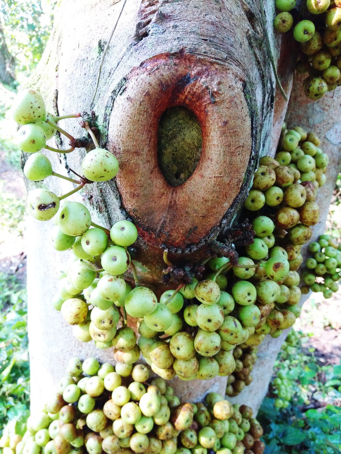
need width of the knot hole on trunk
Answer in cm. 4.0
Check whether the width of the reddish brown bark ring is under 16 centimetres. yes
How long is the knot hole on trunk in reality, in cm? 7.2
